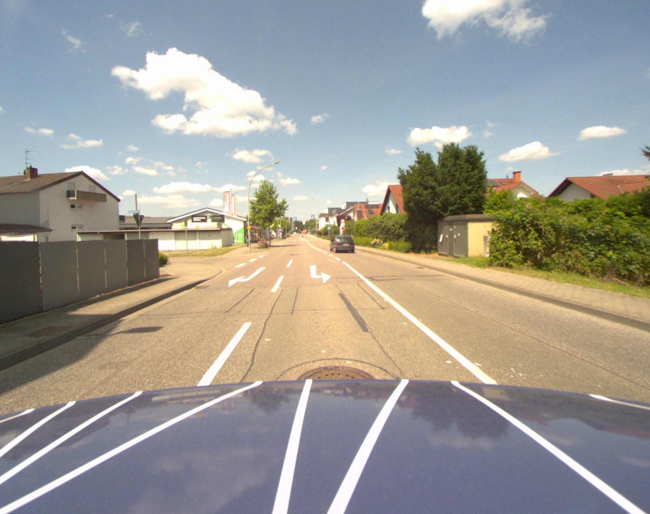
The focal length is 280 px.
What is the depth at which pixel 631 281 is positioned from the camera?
1024 cm

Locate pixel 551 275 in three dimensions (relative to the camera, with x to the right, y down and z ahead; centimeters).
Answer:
(772, 60, 1022)

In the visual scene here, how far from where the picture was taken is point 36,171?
3527 cm

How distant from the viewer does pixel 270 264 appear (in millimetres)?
16133

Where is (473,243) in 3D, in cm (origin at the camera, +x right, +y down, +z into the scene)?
(712, -70, 1402)

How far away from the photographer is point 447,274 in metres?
10.7

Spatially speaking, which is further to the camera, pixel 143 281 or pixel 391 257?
pixel 391 257

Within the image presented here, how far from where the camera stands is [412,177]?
17.9m

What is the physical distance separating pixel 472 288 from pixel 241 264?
12080 millimetres

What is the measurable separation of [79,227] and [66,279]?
135 ft

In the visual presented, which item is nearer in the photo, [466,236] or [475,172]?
[466,236]

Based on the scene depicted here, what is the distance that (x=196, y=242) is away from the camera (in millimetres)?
32910

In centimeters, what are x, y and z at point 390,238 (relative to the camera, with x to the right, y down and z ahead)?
(575, -170, 2530)

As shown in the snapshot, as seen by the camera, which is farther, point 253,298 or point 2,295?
point 253,298

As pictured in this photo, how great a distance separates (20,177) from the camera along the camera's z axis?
1441 inches

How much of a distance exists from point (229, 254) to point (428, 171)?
16.7m

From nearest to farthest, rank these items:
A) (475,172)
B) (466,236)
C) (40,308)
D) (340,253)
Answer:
1. (40,308)
2. (466,236)
3. (475,172)
4. (340,253)

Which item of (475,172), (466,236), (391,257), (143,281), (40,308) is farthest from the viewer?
(391,257)

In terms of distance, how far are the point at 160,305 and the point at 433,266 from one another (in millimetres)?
10958

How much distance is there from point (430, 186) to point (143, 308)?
14334 millimetres

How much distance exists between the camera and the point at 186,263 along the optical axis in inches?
719

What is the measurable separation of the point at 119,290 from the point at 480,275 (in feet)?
37.4

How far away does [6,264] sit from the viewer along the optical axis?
4.82 metres
